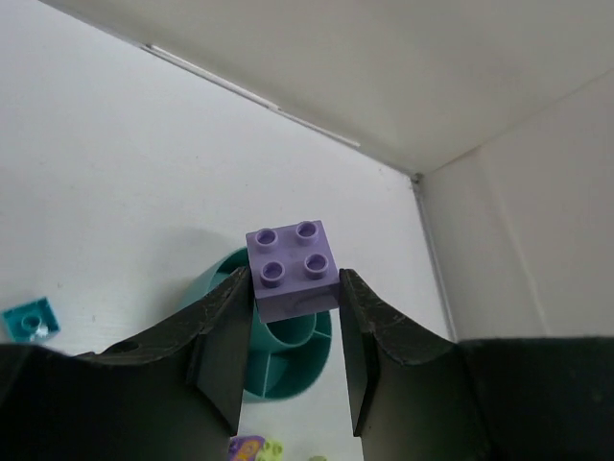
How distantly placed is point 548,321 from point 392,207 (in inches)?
13.72

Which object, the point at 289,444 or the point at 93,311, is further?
the point at 289,444

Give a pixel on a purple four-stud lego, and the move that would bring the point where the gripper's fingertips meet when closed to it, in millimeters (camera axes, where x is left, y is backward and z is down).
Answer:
(293,261), offset (0, 7, -6)

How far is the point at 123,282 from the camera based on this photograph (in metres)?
0.37

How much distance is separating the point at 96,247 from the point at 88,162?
3.73 inches

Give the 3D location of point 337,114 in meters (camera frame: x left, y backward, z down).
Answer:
(-0.051, -0.696, -0.225)

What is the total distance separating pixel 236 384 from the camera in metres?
0.11

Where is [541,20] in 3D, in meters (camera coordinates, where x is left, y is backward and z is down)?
(-0.346, -0.555, -0.321)

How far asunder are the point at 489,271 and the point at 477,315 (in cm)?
9.4

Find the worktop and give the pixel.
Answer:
(115, 192)

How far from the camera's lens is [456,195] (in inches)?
34.06

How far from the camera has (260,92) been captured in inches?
24.40

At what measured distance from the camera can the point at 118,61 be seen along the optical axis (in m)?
0.46

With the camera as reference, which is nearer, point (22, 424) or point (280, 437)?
point (22, 424)

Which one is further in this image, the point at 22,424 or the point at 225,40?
the point at 225,40

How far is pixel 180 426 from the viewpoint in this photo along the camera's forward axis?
0.221ft

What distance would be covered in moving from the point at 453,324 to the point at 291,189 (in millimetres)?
447

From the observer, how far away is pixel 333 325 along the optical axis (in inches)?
21.09

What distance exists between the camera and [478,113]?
0.73 meters
